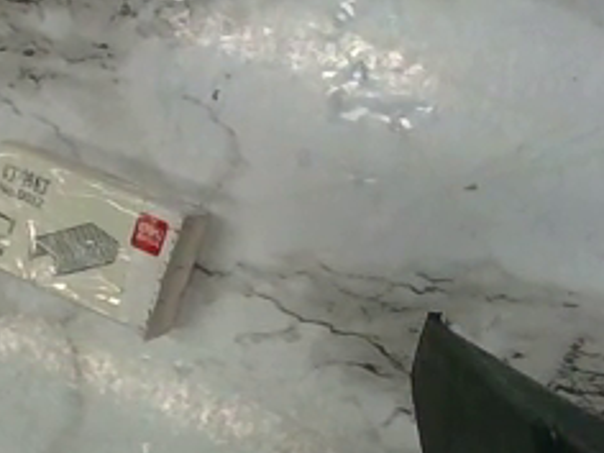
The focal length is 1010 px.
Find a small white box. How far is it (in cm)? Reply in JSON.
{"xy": [65, 226], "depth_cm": 24.3}
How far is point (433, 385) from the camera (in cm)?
14.0
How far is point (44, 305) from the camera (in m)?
0.26
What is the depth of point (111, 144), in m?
0.26
